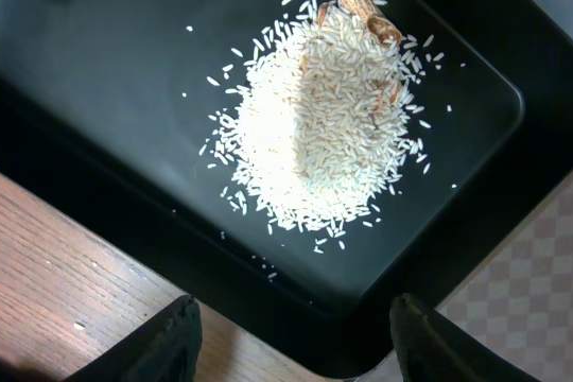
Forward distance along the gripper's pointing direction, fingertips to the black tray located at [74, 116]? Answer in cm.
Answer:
11.0 centimeters.
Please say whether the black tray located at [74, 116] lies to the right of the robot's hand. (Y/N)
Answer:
N.
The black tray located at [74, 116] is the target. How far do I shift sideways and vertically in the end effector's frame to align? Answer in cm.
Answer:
11.6 centimeters to the left, then 2.8 centimeters up.
